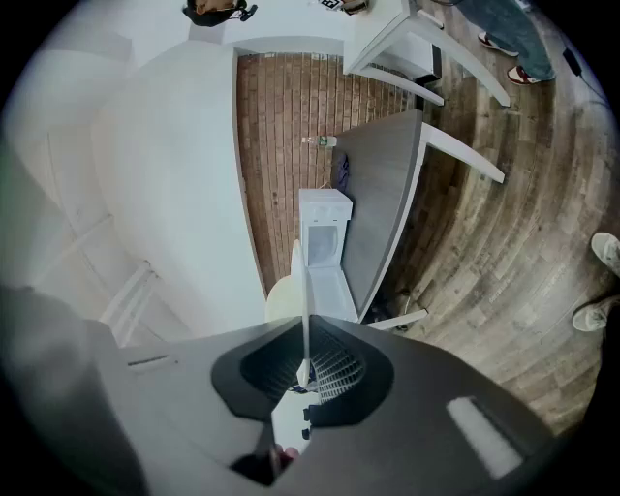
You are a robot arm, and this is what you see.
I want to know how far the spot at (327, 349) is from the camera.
8.2 cm.
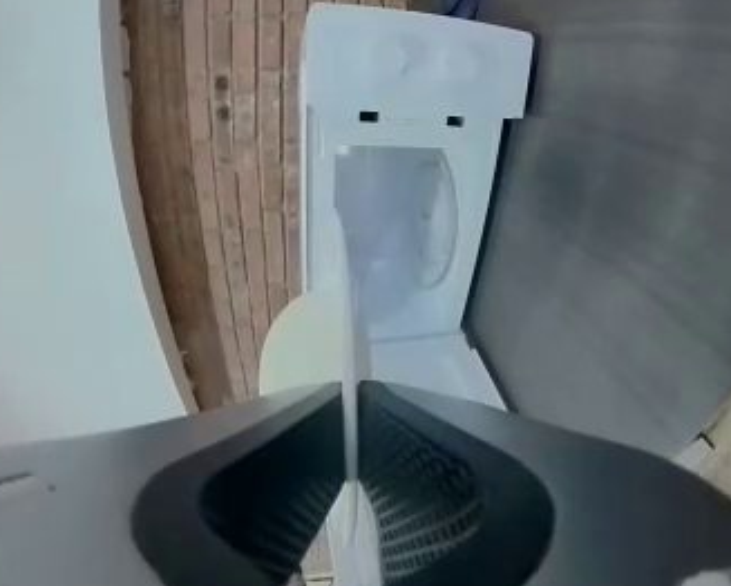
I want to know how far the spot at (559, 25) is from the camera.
25.0 cm.
